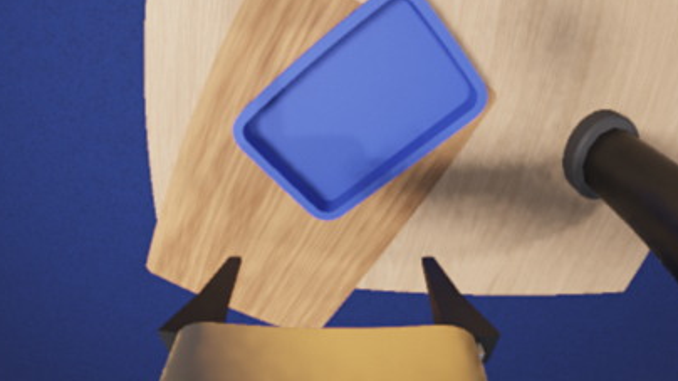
Say whether the tray at column 361, row 104 sits closer to the lens than point column 19, row 12 does. Answer: Yes.
what is distance of point column 422, row 76 to the camera
(Unit: cm) Answer: 25.9
Find the distance between the tray at column 361, row 104 and point column 542, row 203. (Unit: cm) Answer: 20.8
